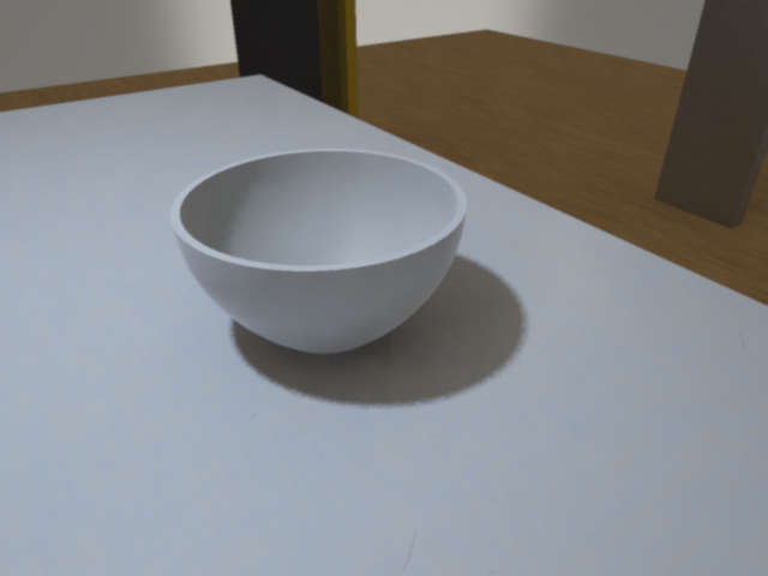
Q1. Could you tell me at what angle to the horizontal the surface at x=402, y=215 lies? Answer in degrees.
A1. 66

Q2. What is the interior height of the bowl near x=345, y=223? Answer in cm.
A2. 7.4

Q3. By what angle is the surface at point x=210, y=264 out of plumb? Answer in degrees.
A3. 3

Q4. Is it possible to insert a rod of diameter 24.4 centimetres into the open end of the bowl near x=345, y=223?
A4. No

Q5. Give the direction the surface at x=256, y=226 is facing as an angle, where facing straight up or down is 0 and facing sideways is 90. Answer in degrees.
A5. 64

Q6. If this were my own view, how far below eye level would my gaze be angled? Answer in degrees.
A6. 32

